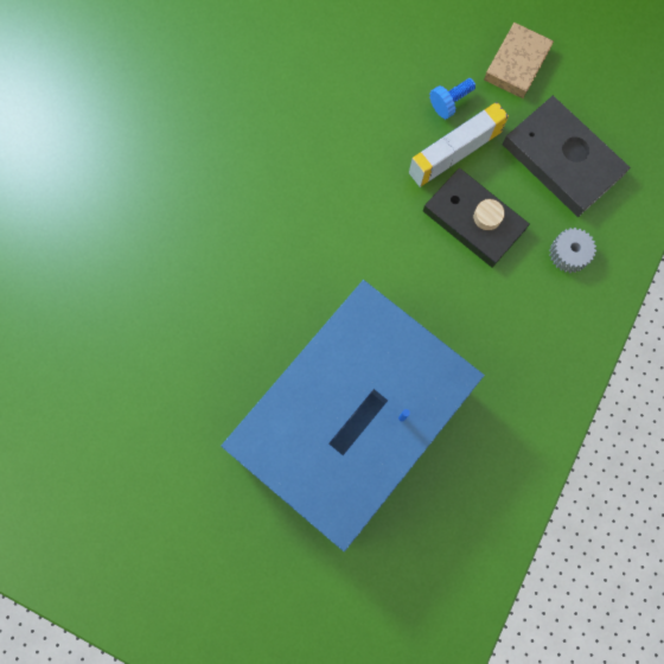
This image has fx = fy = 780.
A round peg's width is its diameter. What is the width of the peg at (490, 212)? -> About 2 cm.
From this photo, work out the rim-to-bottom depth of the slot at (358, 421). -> About 2 cm.
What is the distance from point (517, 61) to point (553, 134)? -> About 7 cm.
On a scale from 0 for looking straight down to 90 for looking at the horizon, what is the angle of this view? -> About 13°.
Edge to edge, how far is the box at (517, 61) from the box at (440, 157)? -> About 3 cm.
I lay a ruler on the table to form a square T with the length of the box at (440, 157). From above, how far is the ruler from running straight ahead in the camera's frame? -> About 36°.
